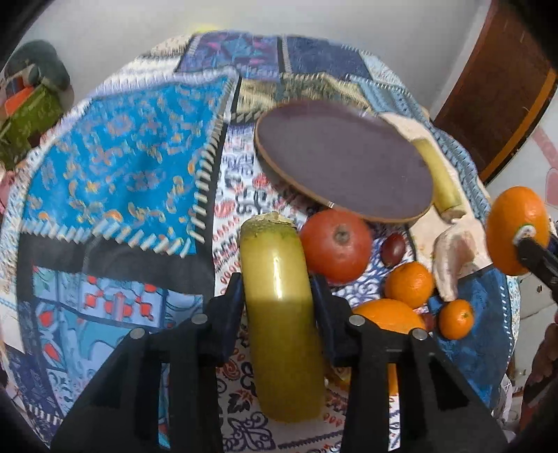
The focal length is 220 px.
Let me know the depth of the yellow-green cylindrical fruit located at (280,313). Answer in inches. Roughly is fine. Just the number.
4
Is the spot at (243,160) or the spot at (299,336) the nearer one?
spot at (299,336)
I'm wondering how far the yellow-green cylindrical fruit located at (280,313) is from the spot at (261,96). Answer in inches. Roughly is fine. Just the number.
11
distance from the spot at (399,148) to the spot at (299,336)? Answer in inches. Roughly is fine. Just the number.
9
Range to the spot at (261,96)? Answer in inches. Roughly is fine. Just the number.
11
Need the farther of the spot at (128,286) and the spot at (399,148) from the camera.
spot at (399,148)
